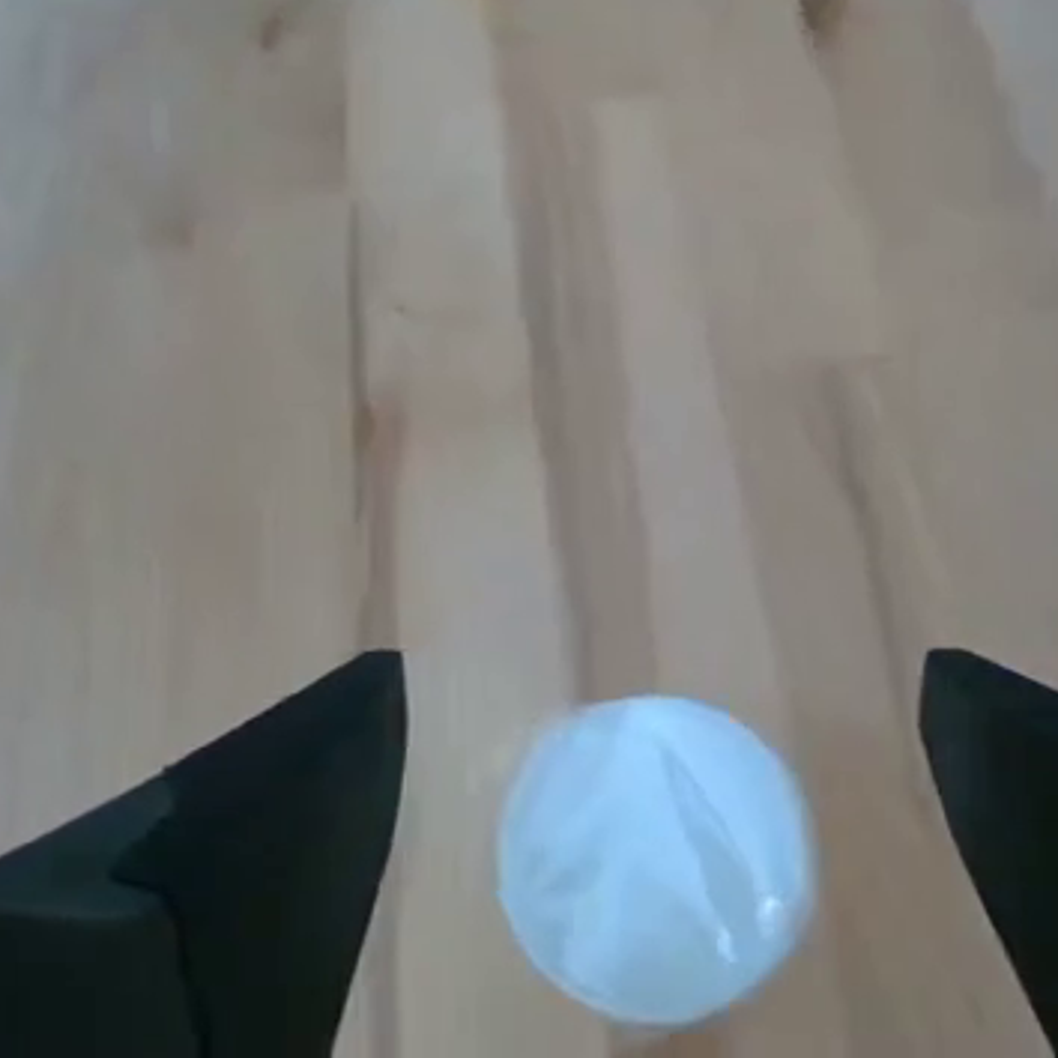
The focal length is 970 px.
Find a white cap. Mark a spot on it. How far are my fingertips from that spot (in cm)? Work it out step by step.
Where the fingertips would meet: at (672, 699), depth ≈ 11.0 cm
White cap: at (656, 847), depth ≈ 13.7 cm
Ahead = object depth - fingertip depth = 13.7 - 11.0 = 2.7 cm
Right of the fingertips ≈ 0.0 cm
Down from the fingertips ≈ 2.6 cm
Straight-line distance = √(ahead² + right² + down²) = √(2.7² + 0.0² + 2.6²) = 3.7 cm
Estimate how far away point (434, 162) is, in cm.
28.2
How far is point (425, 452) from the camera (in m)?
0.244
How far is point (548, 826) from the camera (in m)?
0.141
